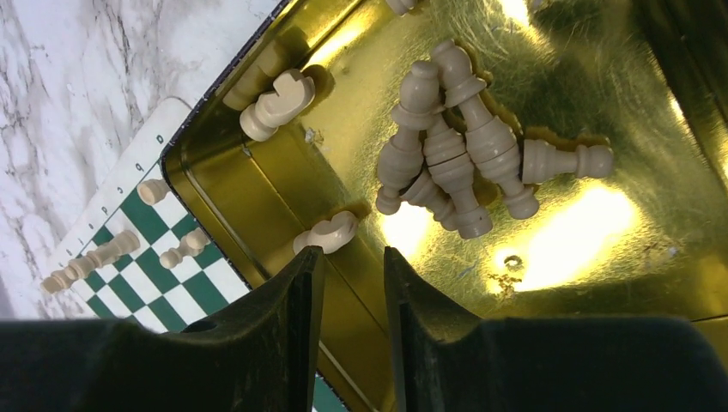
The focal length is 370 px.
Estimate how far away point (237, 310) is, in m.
0.085
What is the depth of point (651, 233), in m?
0.133
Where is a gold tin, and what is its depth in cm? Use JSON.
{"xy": [605, 68], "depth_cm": 11.8}
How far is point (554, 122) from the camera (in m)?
0.130
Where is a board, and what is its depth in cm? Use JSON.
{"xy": [162, 298], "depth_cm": 31.6}
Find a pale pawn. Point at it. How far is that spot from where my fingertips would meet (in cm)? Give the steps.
Where the fingertips would meet: at (352, 255), depth ≈ 14.9 cm
Pale pawn: at (549, 162), depth ≈ 12.4 cm
Forward = object depth - fingertip depth = 12.4 - 14.9 = -2.5 cm
Right of the fingertips ≈ 6.7 cm
Down from the fingertips ≈ -3.4 cm
Total distance = √(forward² + right² + down²) = √((-2.5)² + 6.7² + (-3.4)²) = 7.9 cm
